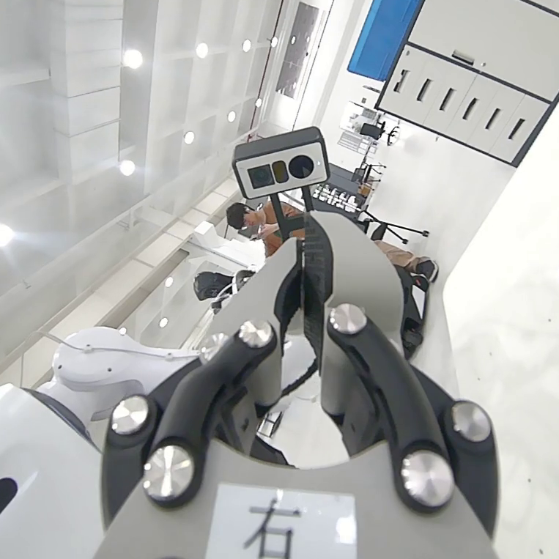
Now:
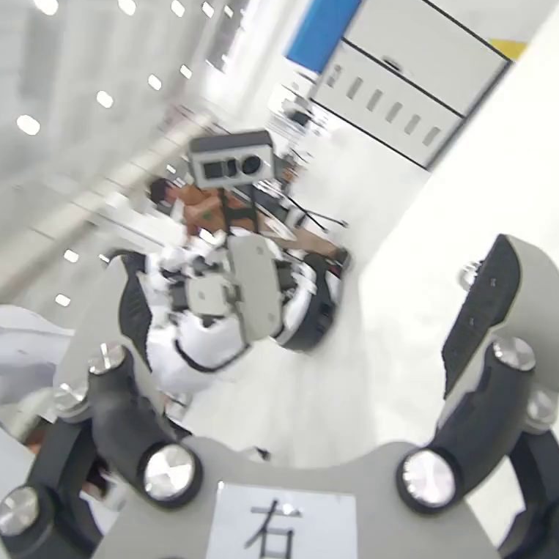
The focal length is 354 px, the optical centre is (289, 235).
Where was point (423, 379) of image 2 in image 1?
[530, 403]
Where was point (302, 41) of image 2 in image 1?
[365, 52]
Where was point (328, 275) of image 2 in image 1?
[414, 289]
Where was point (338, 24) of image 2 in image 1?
[400, 29]
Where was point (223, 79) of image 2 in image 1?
[293, 104]
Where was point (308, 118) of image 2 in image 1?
[378, 129]
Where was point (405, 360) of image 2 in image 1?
[500, 381]
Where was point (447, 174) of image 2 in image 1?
[536, 160]
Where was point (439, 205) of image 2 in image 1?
[530, 197]
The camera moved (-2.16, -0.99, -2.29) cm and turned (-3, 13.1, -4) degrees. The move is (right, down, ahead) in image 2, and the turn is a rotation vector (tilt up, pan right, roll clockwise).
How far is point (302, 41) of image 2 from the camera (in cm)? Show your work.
Match in image 1: (365, 52)
Lens distortion: small
Without the rotation = (365, 52) rotated by (3, -13.1, 4) degrees = (297, 36)
Parallax in x = 297 − 302 = -5 px, too small to triangulate
Estimated depth ≈ 209.0 cm
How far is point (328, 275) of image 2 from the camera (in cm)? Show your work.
Match in image 1: (414, 289)
Lens distortion: small
Without the rotation = (414, 289) rotated by (3, -13.1, 4) degrees = (325, 273)
Parallax in x = 325 − 328 = -3 px, too small to triangulate
Estimated depth ≈ 260.2 cm
